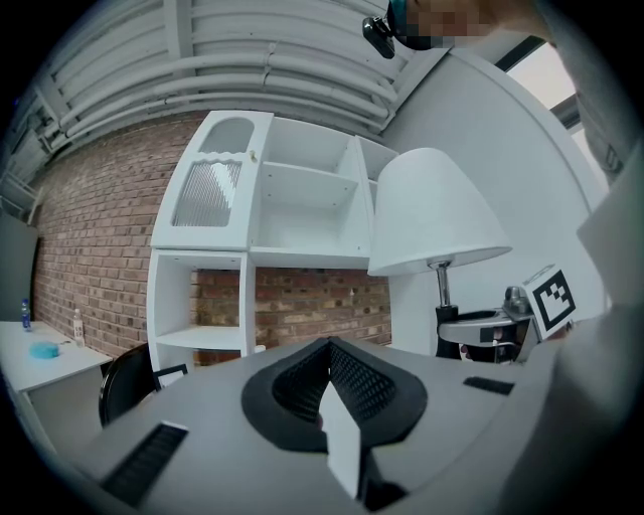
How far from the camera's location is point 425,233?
0.14m

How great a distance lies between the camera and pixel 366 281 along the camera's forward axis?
0.83 meters

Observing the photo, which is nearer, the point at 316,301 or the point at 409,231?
the point at 409,231

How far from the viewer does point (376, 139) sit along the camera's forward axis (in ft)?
3.99

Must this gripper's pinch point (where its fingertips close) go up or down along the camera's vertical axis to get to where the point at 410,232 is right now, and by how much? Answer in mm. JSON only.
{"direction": "up", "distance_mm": 83}

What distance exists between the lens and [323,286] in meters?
0.75

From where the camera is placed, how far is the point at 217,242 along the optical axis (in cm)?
35.0

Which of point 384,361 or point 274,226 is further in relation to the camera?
point 274,226

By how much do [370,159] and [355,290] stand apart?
750 mm

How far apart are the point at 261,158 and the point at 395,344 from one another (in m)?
1.05

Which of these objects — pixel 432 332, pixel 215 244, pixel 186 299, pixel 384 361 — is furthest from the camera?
pixel 432 332

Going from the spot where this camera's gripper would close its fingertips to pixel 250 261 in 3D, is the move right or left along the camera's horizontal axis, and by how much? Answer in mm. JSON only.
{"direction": "left", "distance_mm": 229}

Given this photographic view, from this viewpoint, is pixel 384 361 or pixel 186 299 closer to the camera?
pixel 384 361

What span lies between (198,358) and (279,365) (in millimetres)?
782

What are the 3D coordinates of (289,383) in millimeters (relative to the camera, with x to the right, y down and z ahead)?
(-17, 61, 62)

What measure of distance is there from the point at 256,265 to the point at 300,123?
0.67 metres

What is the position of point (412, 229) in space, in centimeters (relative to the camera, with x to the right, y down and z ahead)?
(9.8, -3.3, 15.2)

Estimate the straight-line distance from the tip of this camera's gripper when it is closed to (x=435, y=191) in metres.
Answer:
0.18

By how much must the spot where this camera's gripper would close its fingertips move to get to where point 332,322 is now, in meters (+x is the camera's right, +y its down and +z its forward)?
(0.040, 0.262, 0.613)

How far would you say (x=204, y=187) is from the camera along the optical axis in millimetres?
371

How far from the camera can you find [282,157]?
0.74 m

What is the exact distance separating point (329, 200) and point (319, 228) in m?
0.14

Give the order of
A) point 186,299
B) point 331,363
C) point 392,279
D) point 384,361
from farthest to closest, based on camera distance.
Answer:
point 392,279
point 186,299
point 331,363
point 384,361

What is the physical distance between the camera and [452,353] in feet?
0.53

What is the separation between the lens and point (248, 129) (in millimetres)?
454

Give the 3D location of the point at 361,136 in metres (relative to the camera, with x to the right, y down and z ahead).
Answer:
(0.355, -1.131, 1.148)

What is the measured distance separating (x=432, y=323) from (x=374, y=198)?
2.060ft
